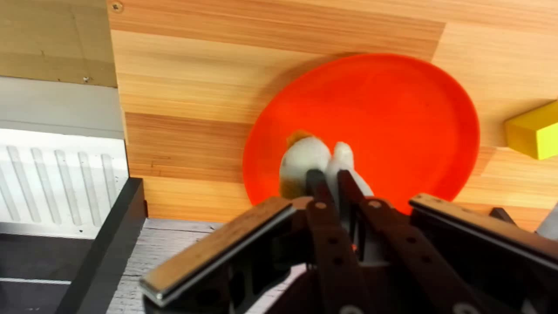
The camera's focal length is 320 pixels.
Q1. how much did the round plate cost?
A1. i can't tell the plate's price from a photo.

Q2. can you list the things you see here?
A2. there's a red-orange plate, a small white and tan object, a yellow block, a wooden surface, a white ridged panel and a dark gripper.

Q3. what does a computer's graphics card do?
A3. it handles the work of drawing images and video so they can be shown on a screen.

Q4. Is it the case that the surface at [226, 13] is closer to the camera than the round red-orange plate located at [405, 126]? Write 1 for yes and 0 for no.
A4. 1

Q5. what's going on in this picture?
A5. a dark gripper is at a small white and tan object, which looks like a soft toy, over a red-orange plate on a wooden surface, with a yellow block off to the right.

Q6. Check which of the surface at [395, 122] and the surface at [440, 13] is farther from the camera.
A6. the surface at [395, 122]

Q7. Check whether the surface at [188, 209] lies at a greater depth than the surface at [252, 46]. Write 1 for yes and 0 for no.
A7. 1

